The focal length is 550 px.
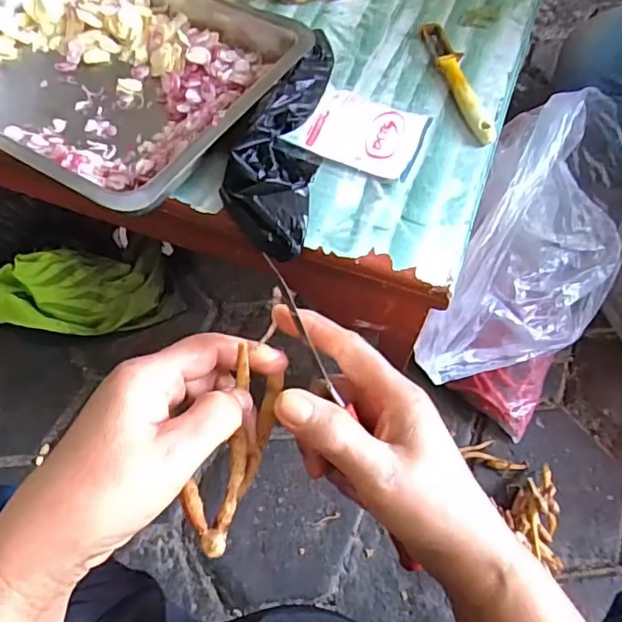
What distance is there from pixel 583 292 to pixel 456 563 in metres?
0.49

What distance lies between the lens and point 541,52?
3.654 feet

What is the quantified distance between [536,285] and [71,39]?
0.58 metres

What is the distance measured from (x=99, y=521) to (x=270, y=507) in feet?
1.62

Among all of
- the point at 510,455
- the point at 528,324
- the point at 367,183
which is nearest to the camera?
the point at 367,183

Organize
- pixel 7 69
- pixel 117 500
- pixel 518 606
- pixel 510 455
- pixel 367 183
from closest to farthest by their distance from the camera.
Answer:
pixel 117 500, pixel 518 606, pixel 367 183, pixel 7 69, pixel 510 455

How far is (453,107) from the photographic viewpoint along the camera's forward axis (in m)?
0.53

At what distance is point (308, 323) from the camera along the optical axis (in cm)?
29.1

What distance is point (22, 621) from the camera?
214 mm

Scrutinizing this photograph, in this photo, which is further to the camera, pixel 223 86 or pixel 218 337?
pixel 223 86

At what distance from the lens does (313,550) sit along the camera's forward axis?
655 millimetres

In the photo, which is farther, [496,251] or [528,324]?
[528,324]

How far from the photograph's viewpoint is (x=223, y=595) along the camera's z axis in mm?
634

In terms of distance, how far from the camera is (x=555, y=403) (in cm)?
75.5

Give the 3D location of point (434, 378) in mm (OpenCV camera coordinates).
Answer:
(142, 78, 631)

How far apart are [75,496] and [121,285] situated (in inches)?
22.64

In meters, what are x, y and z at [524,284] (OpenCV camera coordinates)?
(0.255, -0.032, 0.653)

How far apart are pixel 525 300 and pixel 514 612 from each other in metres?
0.45

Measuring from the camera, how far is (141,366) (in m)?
0.25

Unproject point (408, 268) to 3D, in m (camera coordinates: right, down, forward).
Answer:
(0.079, -0.034, 0.441)

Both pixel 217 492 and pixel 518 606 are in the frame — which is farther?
pixel 217 492

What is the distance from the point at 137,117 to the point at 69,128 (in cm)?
6.1

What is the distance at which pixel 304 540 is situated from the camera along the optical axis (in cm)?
66.1
